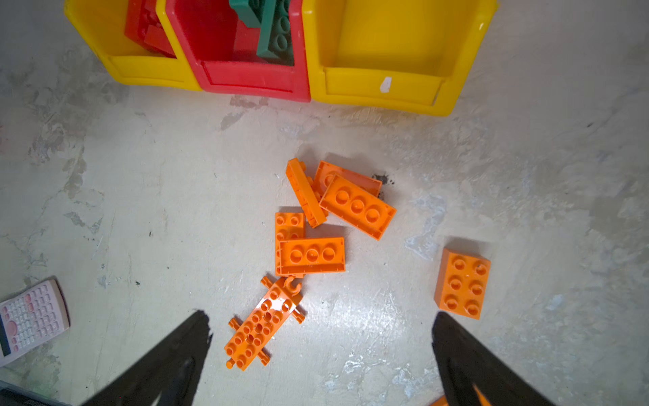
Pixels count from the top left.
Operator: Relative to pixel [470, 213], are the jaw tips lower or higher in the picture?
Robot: lower
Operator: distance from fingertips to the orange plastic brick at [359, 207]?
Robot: 0.129 meters
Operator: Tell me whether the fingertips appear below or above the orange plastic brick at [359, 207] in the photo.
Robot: below
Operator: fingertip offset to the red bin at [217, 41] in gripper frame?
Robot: 0.103 meters left, 0.118 meters up, 0.218 meters forward
